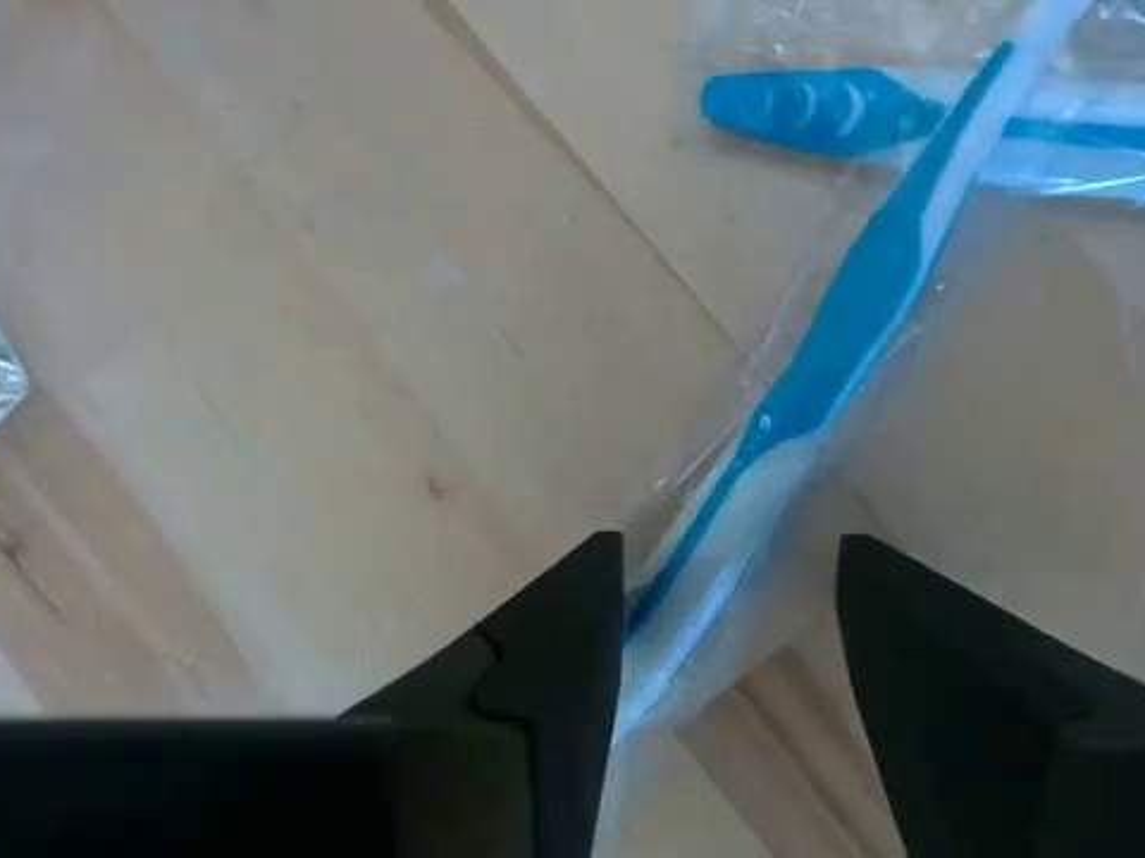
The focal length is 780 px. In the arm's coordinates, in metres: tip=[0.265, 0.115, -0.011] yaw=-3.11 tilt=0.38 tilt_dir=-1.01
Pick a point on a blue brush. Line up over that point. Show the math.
Blue brush: pixel (850, 358)
Where the gripper would land: (734, 561)
Error right in the image ~ 0.016 m
Error up in the image ~ 0.029 m
Image right, in the arm's axes = (cos(yaw), sin(yaw)) = (cos(-3.11), sin(-3.11)) = (-1.000, -0.032)
Image up, in the arm's axes = (-sin(yaw), cos(yaw)) = (0.032, -1.000)
Move = error right * image right + error up * image up = 0.016 * (-1.000, -0.032) + 0.029 * (0.032, -1.000) = (-0.015, -0.030) m
New position = tip + move = (0.265, 0.115) + (-0.015, -0.030) = (0.250, 0.085) m
Length of the move = sqrt((-0.015)**2 + (-0.030)**2) = 0.034 m
Lined up before moving (within 0.02 m)? 0.034 >= 0.02, so no
